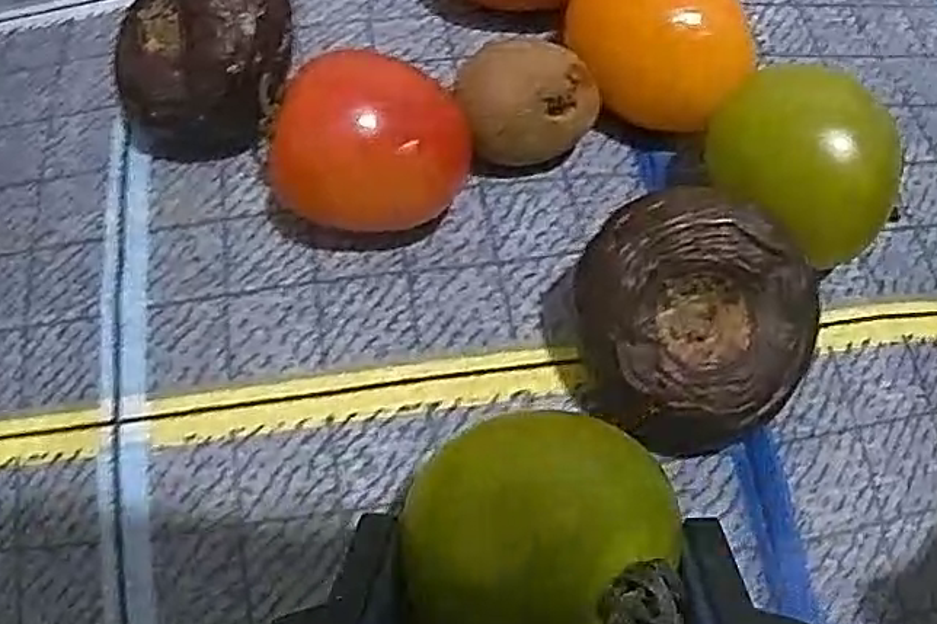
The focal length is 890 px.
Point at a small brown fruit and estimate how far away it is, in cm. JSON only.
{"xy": [525, 99], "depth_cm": 15.4}
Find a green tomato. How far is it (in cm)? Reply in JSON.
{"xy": [540, 546], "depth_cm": 10.3}
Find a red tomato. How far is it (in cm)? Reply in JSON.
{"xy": [368, 140], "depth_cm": 14.1}
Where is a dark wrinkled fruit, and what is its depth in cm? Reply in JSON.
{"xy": [693, 317], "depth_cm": 13.3}
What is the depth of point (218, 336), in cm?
14.7
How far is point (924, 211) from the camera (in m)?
0.179
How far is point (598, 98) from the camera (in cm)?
16.5
